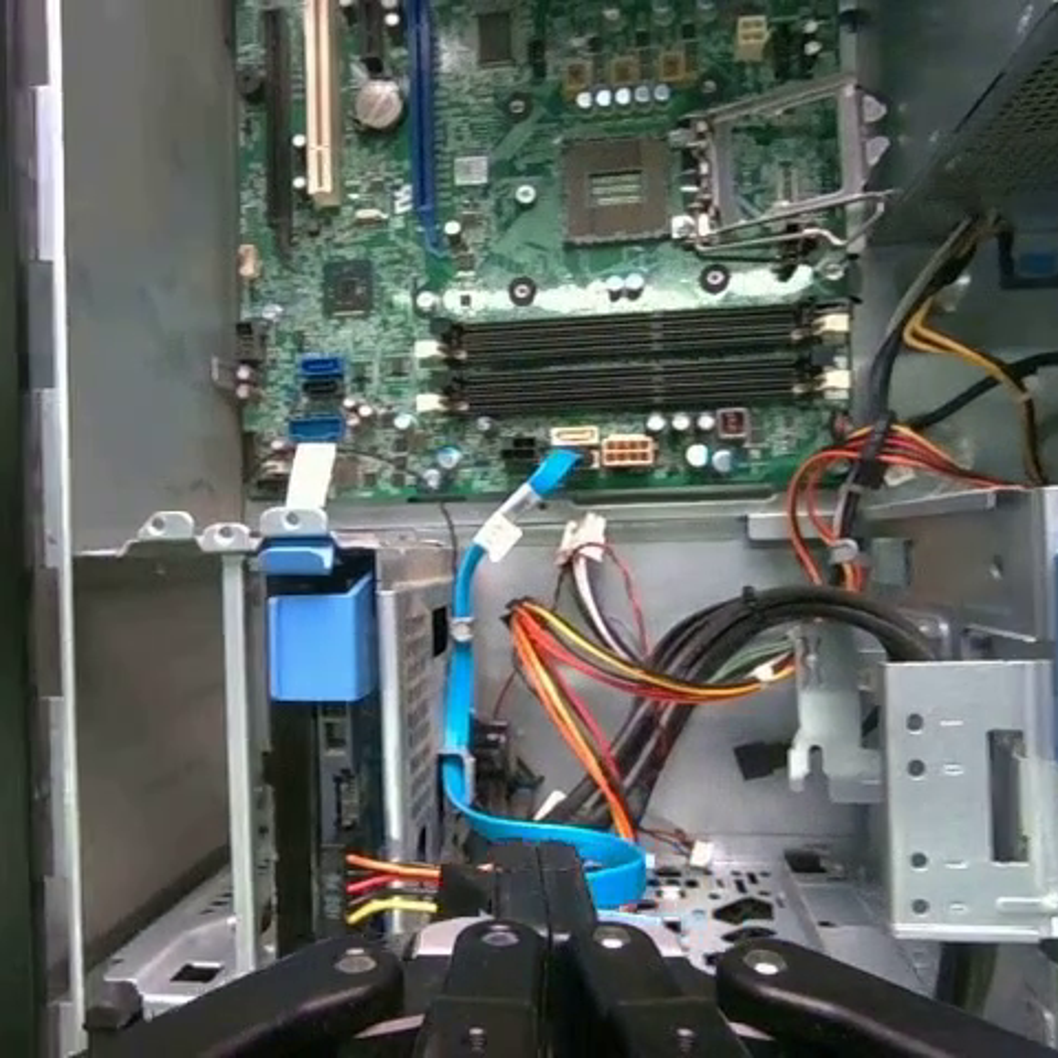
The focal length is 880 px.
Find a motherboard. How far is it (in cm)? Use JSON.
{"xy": [543, 221], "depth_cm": 34.8}
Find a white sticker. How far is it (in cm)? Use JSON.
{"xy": [307, 490], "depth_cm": 29.8}
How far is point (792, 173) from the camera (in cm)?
33.3
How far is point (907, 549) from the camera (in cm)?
27.9
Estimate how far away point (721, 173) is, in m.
0.330
